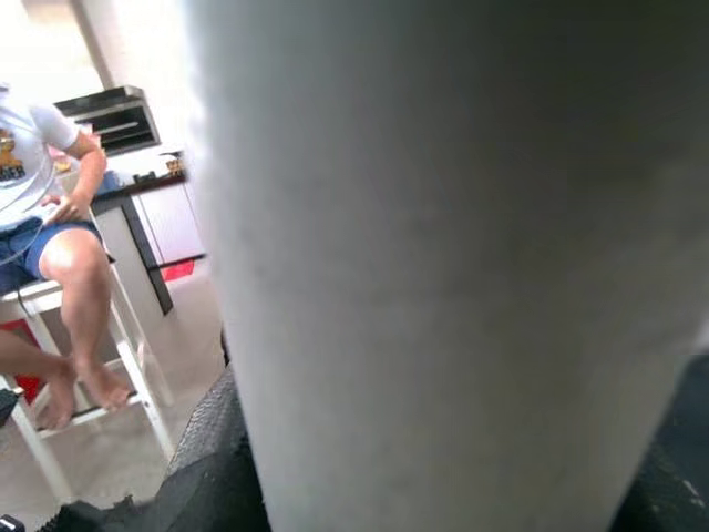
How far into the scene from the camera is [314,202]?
0.049 m

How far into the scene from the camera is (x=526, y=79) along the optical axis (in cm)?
4.3

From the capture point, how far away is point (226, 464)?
64 millimetres

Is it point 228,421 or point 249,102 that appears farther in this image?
point 228,421

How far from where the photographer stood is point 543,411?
5.3 centimetres

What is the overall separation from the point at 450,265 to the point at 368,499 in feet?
0.116

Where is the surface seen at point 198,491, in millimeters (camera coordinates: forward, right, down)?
(60, -21, 31)

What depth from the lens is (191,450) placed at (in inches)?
2.59

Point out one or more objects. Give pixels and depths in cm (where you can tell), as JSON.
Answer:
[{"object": "leg", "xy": [443, 255], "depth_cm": 4.8}, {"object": "seated person", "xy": [50, 233]}, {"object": "white stool", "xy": [130, 359]}]

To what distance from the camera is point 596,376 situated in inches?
2.06

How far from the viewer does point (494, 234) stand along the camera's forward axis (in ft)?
0.153

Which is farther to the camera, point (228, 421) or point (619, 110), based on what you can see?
point (228, 421)

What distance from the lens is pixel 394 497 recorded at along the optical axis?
60mm

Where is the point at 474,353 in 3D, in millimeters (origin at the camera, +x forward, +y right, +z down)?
(51, 13, 10)

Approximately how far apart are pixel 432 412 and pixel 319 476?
0.020 meters
